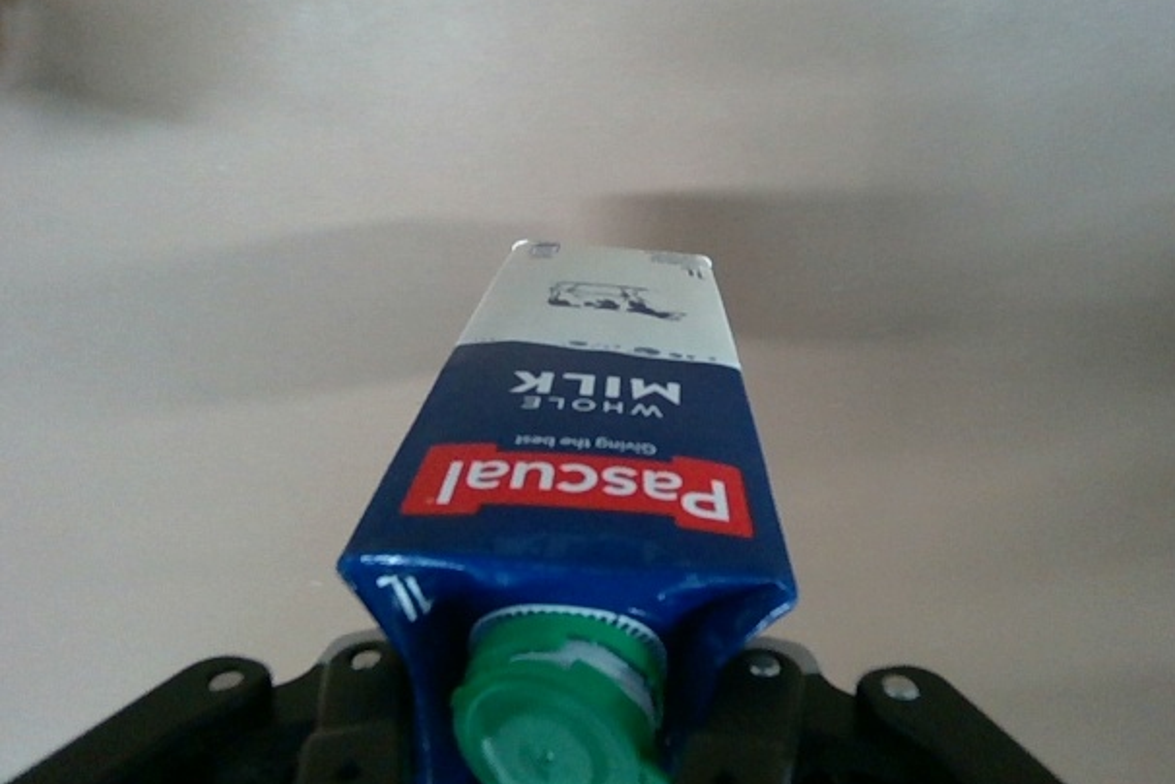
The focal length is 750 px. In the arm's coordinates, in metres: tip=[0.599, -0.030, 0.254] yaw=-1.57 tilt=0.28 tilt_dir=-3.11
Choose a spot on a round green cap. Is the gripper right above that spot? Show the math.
Round green cap: at (559, 720)
Spot straight below the gripper: (601, 281)
Error right in the image ~ 0.001 m
Error up in the image ~ 0.029 m (measured in the arm's xy plane; from this camera angle, the point appears below the landing spot)
Image right, in the arm's axes = (cos(yaw), sin(yaw)) = (cos(-1.57), sin(-1.57)) = (0.001, -1.000)
Image up, in the arm's axes = (-sin(yaw), cos(yaw)) = (1.000, 0.001)
Move = error right * image right + error up * image up = 0.001 * (0.001, -1.000) + 0.029 * (1.000, 0.001) = (0.029, -0.001) m
New position = tip + move = (0.599, -0.030) + (0.029, -0.001) = (0.628, -0.031) m
Distance to move = sqrt(0.029**2 + (-0.001)**2) = 0.029 m
Lined up (within 0.02 m)? 0.029 >= 0.02, so no
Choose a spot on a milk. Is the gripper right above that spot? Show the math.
Milk: at (582, 488)
Spot straight below the gripper: (601, 281)
Error right in the image ~ 0.004 m
Error up in the image ~ 0.050 m (measured in the arm's xy plane; from this camera angle, the point appears below the landing spot)
Image right, in the arm's axes = (cos(yaw), sin(yaw)) = (cos(-1.57), sin(-1.57)) = (0.001, -1.000)
Image up, in the arm's axes = (-sin(yaw), cos(yaw)) = (1.000, 0.001)
Move = error right * image right + error up * image up = 0.004 * (0.001, -1.000) + 0.050 * (1.000, 0.001) = (0.050, -0.004) m
New position = tip + move = (0.599, -0.030) + (0.050, -0.004) = (0.649, -0.034) m
Distance to move = sqrt(0.050**2 + (-0.004)**2) = 0.050 m
Lined up (within 0.02 m)? 0.050 >= 0.02, so no
